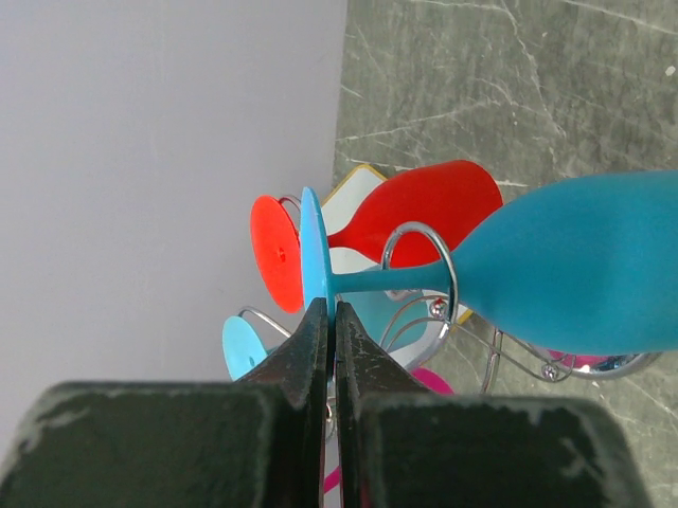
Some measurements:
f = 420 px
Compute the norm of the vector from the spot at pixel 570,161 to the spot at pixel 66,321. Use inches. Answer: 25.7 inches.
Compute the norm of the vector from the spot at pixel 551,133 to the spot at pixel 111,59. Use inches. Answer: 20.7 inches.
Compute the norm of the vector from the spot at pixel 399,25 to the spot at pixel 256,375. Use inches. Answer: 25.2 inches.
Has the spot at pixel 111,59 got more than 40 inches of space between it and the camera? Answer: No.
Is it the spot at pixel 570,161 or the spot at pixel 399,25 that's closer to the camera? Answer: The spot at pixel 570,161.
